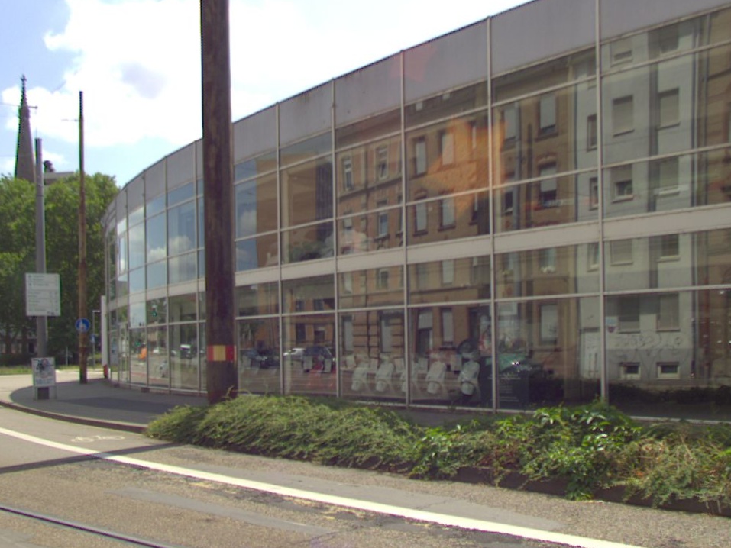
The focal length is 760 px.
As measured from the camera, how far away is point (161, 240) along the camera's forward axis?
2501cm

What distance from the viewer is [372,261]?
629 inches

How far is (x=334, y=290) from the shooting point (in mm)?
16696

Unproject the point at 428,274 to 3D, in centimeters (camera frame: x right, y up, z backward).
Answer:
(129, -2, -1589)

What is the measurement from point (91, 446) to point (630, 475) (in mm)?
8185

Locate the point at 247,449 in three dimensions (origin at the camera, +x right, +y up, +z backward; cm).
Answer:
(-167, -242, -1054)

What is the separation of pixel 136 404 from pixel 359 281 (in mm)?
7542

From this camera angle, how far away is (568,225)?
42.8 ft

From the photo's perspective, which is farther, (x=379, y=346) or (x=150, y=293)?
(x=379, y=346)

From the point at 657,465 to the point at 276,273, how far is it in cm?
1221

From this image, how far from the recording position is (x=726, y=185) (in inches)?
478

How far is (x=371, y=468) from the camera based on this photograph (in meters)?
9.08

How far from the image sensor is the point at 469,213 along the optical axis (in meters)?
15.4

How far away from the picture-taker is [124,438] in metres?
12.9

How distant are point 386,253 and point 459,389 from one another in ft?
10.3

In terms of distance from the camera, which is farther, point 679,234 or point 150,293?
point 150,293

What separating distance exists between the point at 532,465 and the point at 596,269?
676 centimetres

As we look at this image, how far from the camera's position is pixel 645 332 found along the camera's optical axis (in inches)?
1013

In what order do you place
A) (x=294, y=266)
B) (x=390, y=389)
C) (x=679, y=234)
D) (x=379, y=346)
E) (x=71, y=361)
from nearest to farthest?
(x=679, y=234) < (x=390, y=389) < (x=294, y=266) < (x=379, y=346) < (x=71, y=361)

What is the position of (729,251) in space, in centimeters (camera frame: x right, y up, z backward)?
(567, 31, -1249)

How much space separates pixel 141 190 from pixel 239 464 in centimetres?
1705

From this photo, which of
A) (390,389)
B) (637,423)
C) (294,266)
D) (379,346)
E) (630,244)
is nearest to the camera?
(637,423)

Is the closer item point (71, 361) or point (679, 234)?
point (679, 234)
